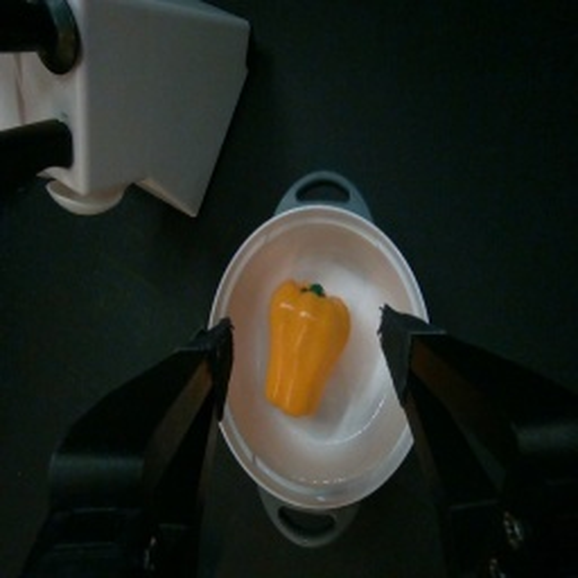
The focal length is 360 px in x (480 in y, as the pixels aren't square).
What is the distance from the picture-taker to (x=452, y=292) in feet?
0.71

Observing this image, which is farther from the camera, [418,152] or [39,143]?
[418,152]

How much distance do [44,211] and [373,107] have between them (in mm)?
262

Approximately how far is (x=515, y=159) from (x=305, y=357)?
6.28 inches

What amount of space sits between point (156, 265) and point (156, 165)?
0.244ft

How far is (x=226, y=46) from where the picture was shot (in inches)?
8.76

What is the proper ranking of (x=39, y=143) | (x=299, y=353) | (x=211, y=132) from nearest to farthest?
1. (x=39, y=143)
2. (x=299, y=353)
3. (x=211, y=132)

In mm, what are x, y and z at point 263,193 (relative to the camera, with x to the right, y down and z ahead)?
(-19, -49, 246)

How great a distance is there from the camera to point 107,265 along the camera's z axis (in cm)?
26.6

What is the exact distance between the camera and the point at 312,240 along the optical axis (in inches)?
7.75

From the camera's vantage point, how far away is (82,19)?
13.7 centimetres

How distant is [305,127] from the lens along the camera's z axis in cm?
24.3

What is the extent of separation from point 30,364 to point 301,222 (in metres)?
0.23

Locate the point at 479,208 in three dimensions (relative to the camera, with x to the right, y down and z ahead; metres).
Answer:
(0.116, -0.036, 0.217)

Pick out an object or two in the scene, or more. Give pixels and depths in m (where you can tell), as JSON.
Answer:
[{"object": "yellow-orange squash", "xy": [305, 346], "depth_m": 0.183}, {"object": "white pot", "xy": [249, 430]}]

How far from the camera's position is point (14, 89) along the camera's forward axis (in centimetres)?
15.8

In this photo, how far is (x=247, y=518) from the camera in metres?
0.23
